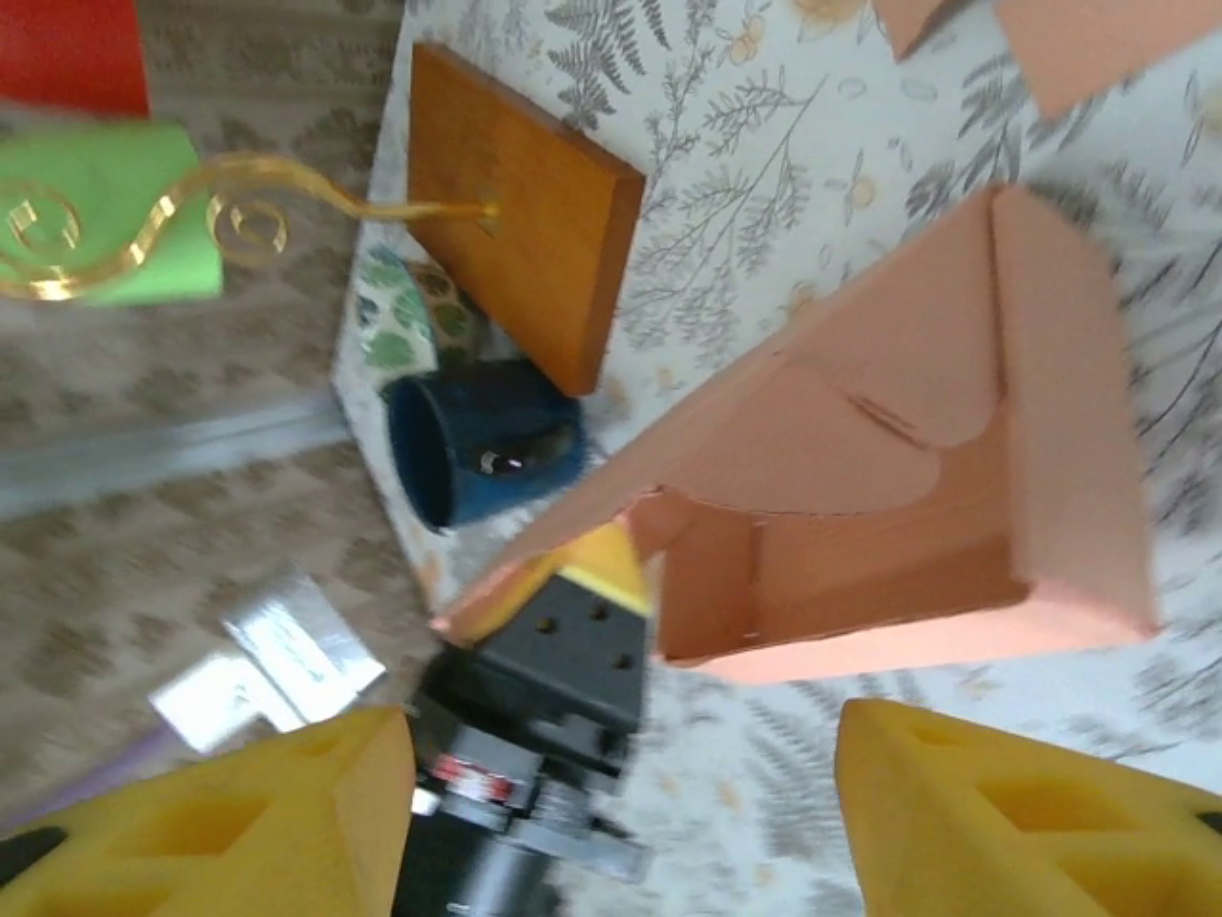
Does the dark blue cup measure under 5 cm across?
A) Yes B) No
B) No
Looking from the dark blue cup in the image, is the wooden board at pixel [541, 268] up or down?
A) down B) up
B) up
